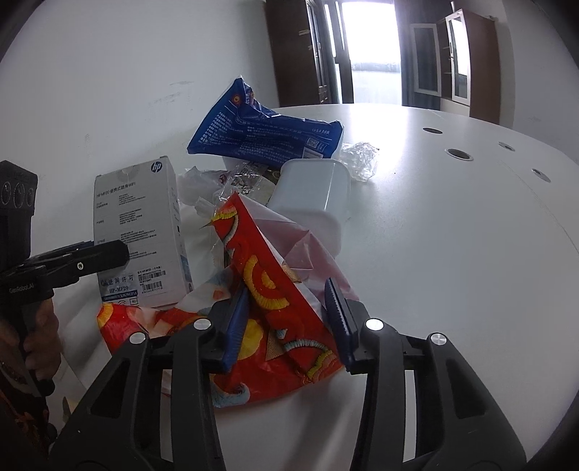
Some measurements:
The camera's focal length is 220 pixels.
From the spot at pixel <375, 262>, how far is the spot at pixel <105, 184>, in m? ~0.253 m
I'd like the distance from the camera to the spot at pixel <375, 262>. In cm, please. ~16.9 cm
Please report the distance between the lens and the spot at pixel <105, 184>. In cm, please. ~15.5 cm
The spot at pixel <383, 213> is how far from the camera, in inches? ~8.6 in
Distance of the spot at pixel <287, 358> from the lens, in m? ~0.093 m
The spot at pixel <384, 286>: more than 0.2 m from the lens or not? no
